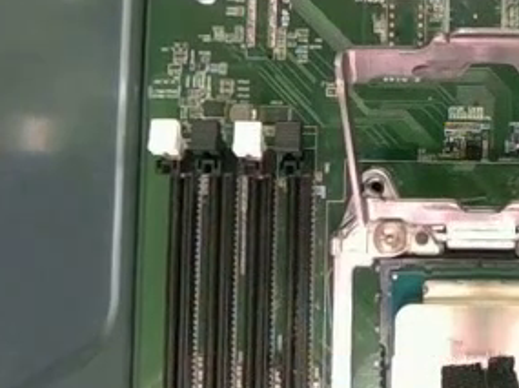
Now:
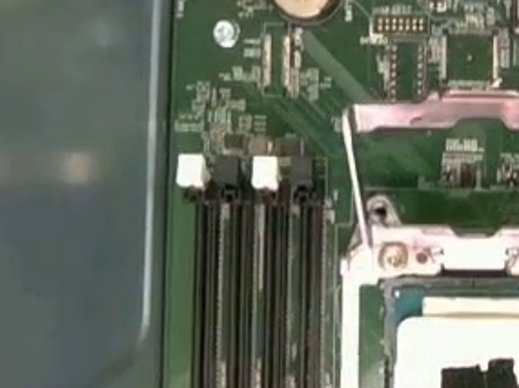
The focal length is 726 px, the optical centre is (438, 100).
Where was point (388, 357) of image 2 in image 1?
[385, 348]
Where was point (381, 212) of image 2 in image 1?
[377, 186]
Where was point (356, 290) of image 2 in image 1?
[348, 273]
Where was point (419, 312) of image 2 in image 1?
[419, 298]
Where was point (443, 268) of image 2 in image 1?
[446, 248]
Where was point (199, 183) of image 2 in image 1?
[173, 151]
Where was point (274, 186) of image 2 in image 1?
[257, 155]
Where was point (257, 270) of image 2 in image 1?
[239, 251]
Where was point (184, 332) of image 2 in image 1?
[157, 321]
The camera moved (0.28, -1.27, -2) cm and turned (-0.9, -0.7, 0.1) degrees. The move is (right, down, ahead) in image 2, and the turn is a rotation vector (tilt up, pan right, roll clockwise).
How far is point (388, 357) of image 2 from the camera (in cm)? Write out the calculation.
Match in image 1: (385, 348)
Lens distortion: small
Without the rotation = (385, 348) rotated by (0.9, 0.7, -0.1) degrees = (395, 335)
Parallax in y = 335 - 357 = -22 px
Pixels from centre = 335 - 100 = 235 px
Depth = (focal length * move down - pixels from centre * move ahead) / parallax = (726 * (-1.27) - 235 * (-2)) / (-22) = (-922.02 - (-470)) / (-22) = -452.02 / (-22) = 20.5 cm
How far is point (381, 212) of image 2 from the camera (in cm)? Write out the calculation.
Match in image 1: (377, 186)
Lens distortion: small
Without the rotation = (377, 186) rotated by (0.9, 0.7, -0.1) degrees = (386, 174)
Parallax in y = 174 - 212 = -38 px
Pixels from centre = 174 - 100 = 74 px
Depth = (focal length * move down - pixels from centre * move ahead) / parallax = (726 * (-1.27) - 74 * (-2)) / (-38) = (-922.02 - (-148)) / (-38) = -774.02 / (-38) = 20.4 cm
